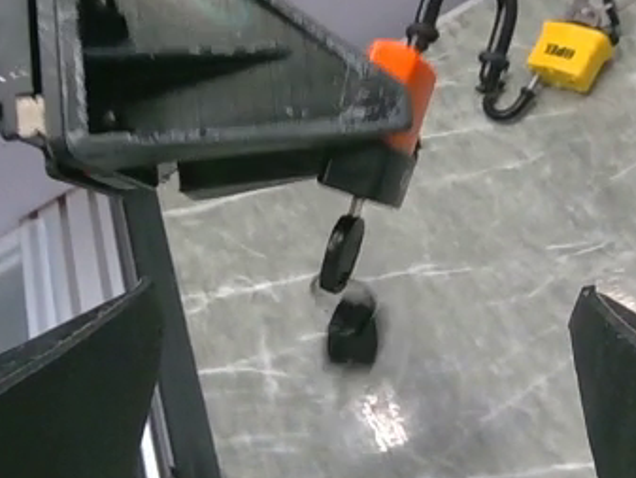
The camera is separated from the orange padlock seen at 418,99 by 7.8in.
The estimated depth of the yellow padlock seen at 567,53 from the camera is 18.9in.
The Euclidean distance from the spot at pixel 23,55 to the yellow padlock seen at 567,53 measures 15.1in.
